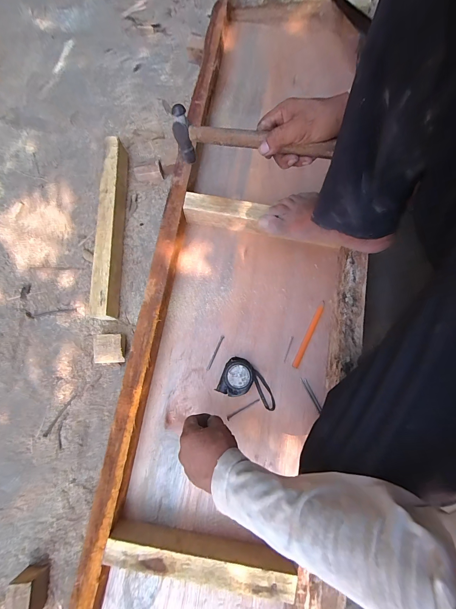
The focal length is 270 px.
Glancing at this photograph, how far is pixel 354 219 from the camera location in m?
0.41

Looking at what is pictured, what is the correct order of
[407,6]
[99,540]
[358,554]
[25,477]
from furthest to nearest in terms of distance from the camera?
[25,477]
[99,540]
[358,554]
[407,6]

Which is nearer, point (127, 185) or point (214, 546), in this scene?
point (214, 546)

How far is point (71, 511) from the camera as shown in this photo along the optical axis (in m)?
0.50

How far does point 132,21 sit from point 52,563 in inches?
51.84

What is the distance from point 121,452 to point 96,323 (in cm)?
28.0

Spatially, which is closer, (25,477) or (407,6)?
(407,6)

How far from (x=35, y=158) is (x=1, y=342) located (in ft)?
1.56

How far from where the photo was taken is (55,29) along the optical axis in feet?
2.51

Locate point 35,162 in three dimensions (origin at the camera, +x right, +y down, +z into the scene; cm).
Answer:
(-49.8, -36.6, 69.4)

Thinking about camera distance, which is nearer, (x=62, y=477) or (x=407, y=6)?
(x=407, y=6)

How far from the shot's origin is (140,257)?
62.5cm

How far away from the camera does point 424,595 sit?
0.18 metres

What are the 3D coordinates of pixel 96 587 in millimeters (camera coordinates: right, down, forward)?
(-199, 426, 395)

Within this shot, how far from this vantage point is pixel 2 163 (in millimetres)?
679

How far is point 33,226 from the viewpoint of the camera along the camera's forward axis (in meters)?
0.65

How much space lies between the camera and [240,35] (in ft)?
2.26

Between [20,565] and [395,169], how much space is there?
866 mm

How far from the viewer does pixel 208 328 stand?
0.54m

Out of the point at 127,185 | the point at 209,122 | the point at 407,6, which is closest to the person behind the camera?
the point at 407,6

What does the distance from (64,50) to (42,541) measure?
1.18 m

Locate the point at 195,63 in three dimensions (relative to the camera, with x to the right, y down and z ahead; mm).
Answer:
(-87, -655, 737)

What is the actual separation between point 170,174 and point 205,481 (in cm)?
65.1
